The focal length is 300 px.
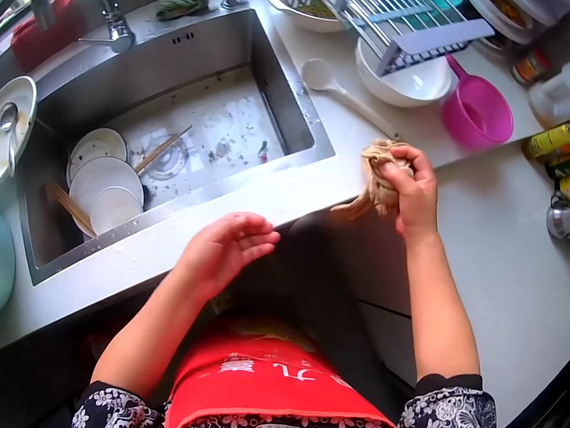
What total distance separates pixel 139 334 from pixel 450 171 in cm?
66.0

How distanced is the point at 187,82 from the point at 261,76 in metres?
0.191

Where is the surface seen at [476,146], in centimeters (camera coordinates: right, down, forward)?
(33.6, -12.8, 44.0)

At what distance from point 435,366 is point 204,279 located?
0.305 meters

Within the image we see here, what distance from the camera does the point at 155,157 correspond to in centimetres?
64.9

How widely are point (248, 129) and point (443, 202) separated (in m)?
0.475

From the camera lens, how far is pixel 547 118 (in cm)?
49.9

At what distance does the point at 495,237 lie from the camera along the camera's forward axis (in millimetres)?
578

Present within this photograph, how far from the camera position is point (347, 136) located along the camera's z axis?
0.471 metres

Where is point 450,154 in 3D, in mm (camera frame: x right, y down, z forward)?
(301, -115, 480)

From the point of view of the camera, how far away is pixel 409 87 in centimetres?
47.6

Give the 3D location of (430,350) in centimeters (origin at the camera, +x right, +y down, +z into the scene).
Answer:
(17.9, 17.2, 31.1)

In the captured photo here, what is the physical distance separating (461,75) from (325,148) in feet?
0.993

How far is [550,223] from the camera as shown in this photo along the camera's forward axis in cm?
54.2

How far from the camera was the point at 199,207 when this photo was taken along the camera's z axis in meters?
0.438

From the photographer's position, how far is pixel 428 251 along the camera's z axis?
1.112ft

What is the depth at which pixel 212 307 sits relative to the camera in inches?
46.24
